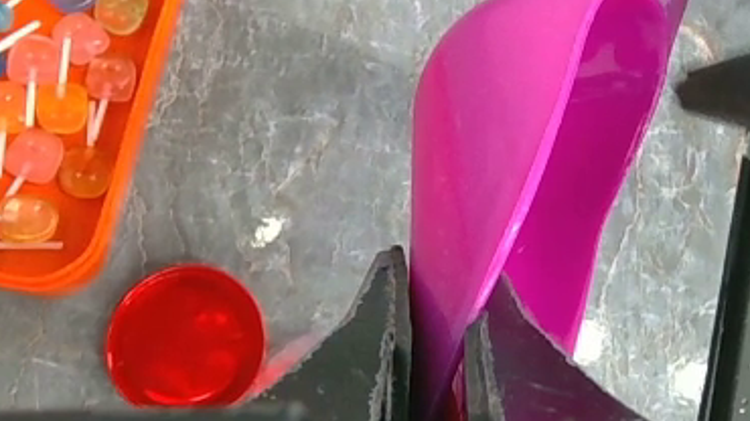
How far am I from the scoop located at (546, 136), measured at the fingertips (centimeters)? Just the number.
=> 3.9
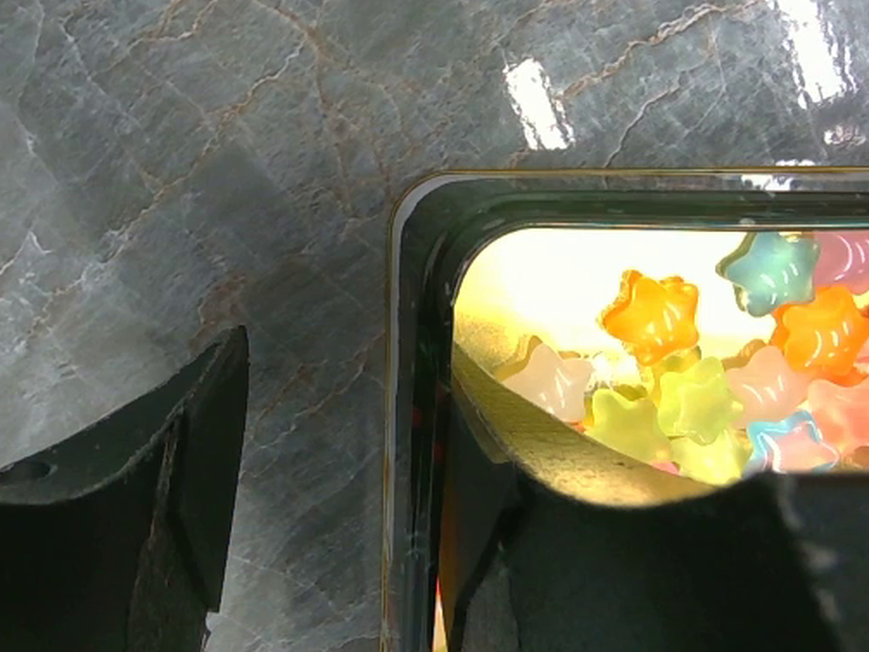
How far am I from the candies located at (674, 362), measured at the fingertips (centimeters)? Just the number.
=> 8.1
